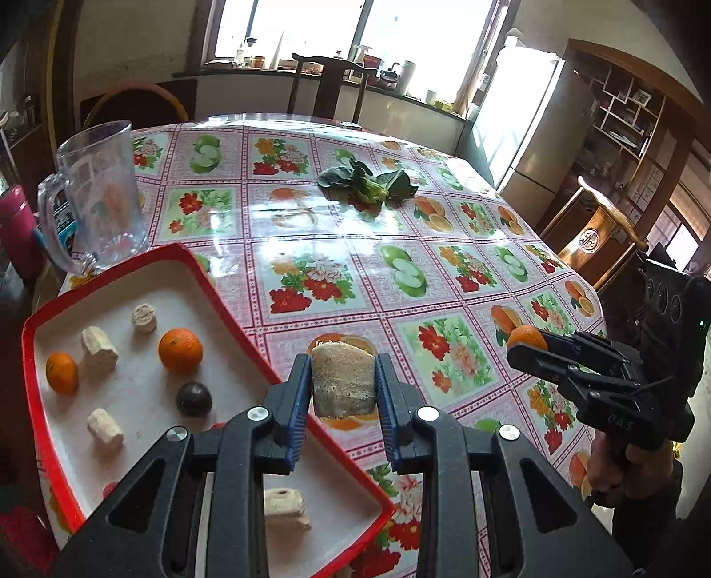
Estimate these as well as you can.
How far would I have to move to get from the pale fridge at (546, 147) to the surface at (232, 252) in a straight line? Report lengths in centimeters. 177.9 centimeters
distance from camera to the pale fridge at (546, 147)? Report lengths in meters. Roughly 1.116 meters from the viewpoint.
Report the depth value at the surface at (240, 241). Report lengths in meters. Roughly 0.303 meters.
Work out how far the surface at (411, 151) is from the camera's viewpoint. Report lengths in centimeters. The camera is 57.1 centimeters from the surface at (411, 151).
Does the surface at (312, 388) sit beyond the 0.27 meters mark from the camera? no
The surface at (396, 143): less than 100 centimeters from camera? yes
